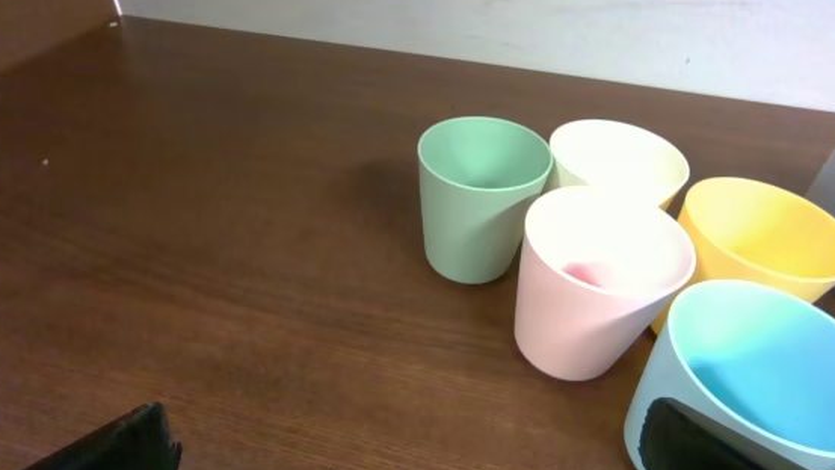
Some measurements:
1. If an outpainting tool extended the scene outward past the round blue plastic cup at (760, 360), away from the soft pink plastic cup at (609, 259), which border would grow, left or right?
right
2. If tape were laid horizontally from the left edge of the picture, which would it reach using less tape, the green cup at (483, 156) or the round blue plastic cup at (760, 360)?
the green cup
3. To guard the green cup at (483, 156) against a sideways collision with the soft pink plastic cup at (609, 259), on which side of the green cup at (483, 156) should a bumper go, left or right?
right
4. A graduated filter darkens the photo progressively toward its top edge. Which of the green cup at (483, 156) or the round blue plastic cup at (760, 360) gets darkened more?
the green cup
